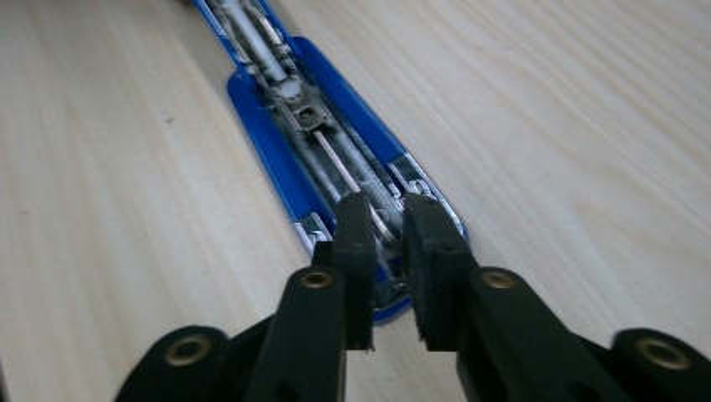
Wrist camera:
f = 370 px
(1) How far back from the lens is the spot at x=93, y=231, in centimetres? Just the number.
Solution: 16.2
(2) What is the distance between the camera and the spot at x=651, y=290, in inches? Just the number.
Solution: 5.7
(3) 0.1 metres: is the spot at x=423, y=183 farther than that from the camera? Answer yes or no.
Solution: yes
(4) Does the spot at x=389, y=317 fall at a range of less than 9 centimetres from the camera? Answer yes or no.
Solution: no
